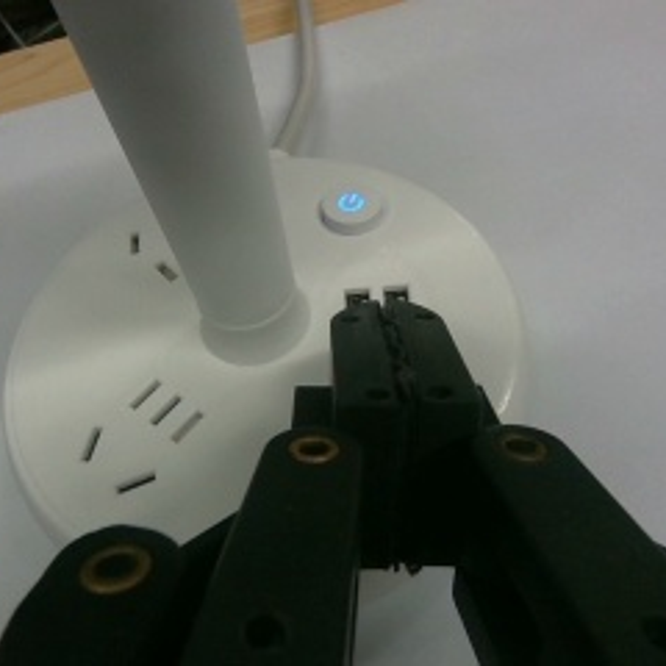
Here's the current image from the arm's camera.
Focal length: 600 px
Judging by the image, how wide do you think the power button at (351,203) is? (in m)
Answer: 0.014 m.
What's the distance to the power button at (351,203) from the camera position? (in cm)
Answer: 15.0 cm.
